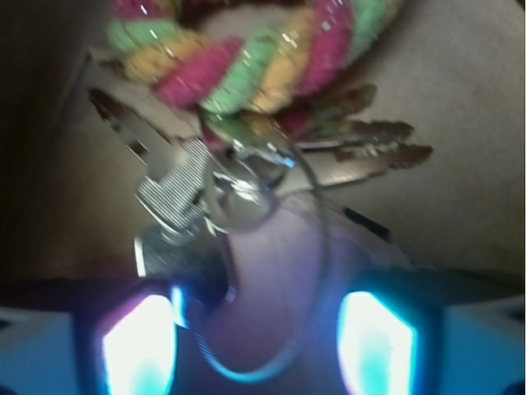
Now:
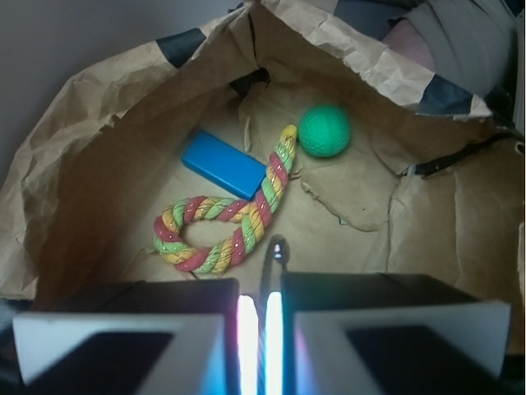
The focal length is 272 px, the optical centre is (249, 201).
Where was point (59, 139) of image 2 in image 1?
out of view
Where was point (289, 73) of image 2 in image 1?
out of view
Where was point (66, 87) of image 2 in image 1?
out of view
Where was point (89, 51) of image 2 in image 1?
out of view
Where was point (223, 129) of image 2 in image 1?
out of view
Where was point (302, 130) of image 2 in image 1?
out of view
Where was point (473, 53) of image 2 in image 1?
out of view
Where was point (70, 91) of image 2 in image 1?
out of view
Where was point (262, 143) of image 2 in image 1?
out of view
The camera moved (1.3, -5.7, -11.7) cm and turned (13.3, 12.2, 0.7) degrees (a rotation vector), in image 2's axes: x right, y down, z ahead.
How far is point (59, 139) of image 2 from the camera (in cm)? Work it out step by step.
Same point in image 1: out of view, so can't triangulate
Estimated depth ≈ 11.9 cm
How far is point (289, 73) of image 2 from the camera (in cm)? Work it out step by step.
Same point in image 1: out of view, so can't triangulate
Estimated depth ≈ 19.3 cm
